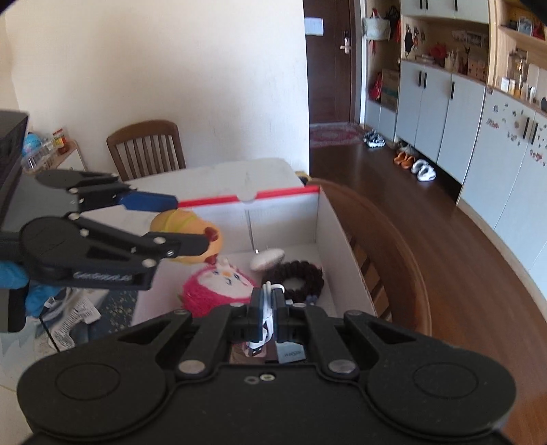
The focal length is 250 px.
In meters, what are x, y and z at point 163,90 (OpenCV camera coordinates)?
(-0.505, -0.685, 1.005)

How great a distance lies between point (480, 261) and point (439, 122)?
1110mm

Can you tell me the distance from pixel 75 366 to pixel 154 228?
0.169 m

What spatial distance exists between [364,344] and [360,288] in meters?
0.152

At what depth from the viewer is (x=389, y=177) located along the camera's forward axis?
76.58 inches

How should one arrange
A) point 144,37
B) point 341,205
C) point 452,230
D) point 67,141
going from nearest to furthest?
point 341,205 < point 144,37 < point 67,141 < point 452,230

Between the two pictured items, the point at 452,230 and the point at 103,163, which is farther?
the point at 452,230

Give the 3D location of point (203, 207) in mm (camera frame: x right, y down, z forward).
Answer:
(-86, -35, 328)

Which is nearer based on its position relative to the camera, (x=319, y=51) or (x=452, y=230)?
(x=452, y=230)

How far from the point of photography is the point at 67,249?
107mm

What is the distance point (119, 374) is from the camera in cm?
4.5

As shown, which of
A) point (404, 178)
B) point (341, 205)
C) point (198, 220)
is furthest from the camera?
point (404, 178)

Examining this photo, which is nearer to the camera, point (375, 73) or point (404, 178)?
point (404, 178)

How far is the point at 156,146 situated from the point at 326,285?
3.683 ft

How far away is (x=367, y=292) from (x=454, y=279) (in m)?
1.357

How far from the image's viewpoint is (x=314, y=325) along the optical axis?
0.082 metres

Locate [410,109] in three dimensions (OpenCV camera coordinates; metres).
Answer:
(1.277, -1.122, 1.837)

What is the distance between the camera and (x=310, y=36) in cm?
208.7

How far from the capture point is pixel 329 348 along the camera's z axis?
2.53 inches

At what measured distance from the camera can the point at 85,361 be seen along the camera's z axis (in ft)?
0.148

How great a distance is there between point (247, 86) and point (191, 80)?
27.1 centimetres

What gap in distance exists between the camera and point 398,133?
2132 mm

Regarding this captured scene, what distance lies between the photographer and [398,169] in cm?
202.7
